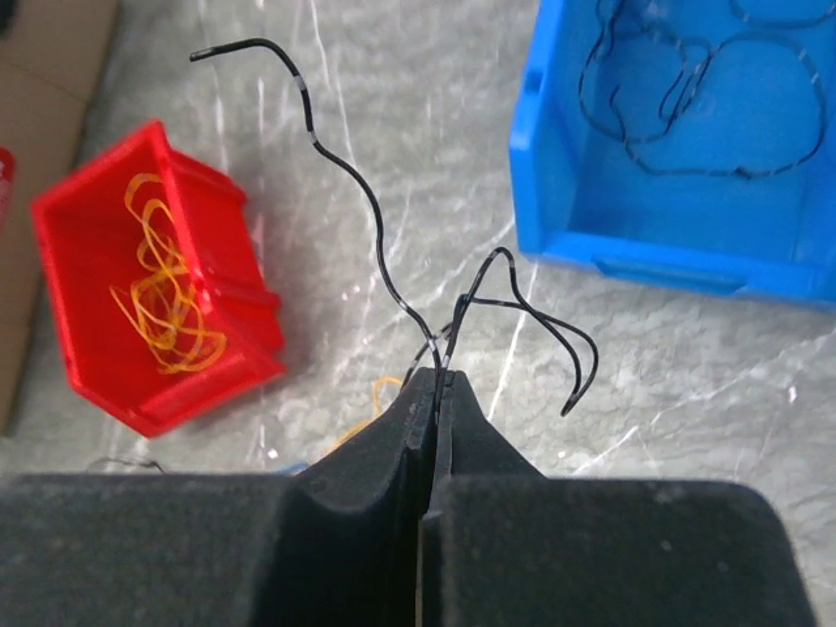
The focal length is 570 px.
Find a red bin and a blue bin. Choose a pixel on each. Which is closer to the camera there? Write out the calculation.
Red bin: at (88, 231), depth: about 41.0 cm
Blue bin: at (738, 231), depth: about 31.7 cm
Compare the depths: 31.7 < 41.0
Answer: blue bin
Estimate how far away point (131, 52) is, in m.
0.49
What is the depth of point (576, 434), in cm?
33.5
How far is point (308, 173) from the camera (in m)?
0.42
